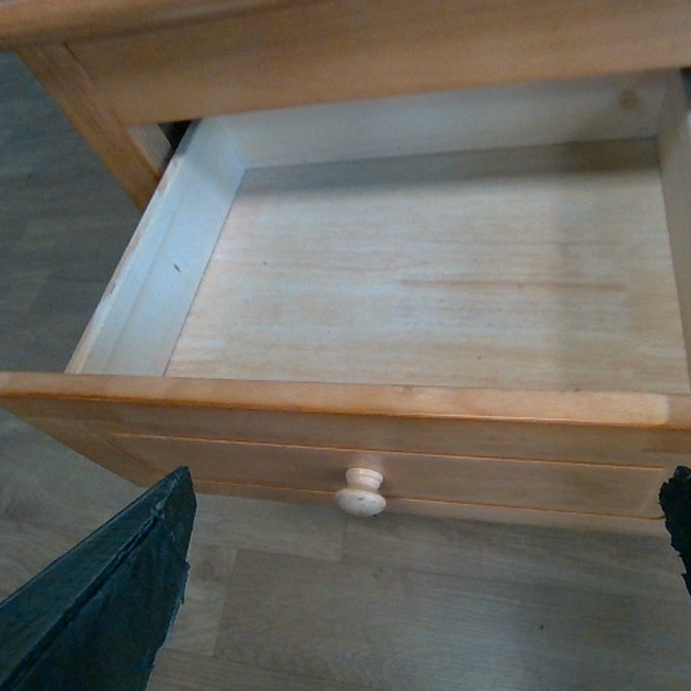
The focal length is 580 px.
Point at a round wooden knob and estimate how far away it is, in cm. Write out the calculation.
Pixel: (360, 500)
Edges: (360, 468), (360, 516)
Span in the image = 516 - 468 = 48 px
True span ≈ 2.3 cm
Depth = focal length × true span / span in the image = 580 × 2.3 / 48 = 27.8 cm
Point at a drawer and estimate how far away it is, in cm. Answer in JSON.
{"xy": [472, 295], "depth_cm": 37.7}
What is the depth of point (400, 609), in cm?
56.2
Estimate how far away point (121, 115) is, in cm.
37.5
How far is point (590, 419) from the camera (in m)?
0.205
